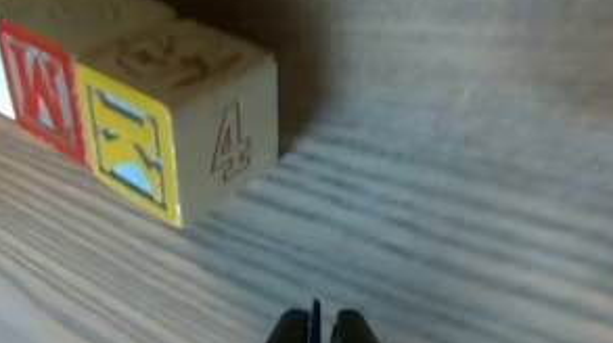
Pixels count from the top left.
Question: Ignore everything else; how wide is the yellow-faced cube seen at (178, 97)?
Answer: About 40 millimetres, judging by the image.

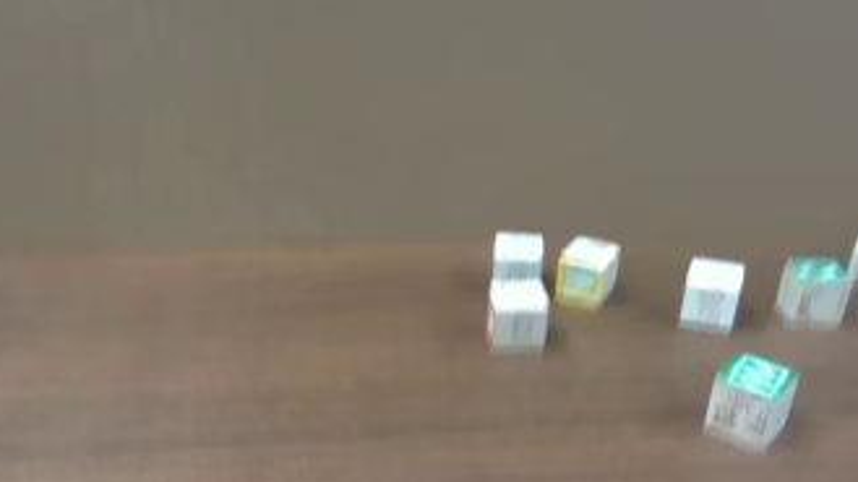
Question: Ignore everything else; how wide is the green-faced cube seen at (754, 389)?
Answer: About 37 millimetres, judging by the image.

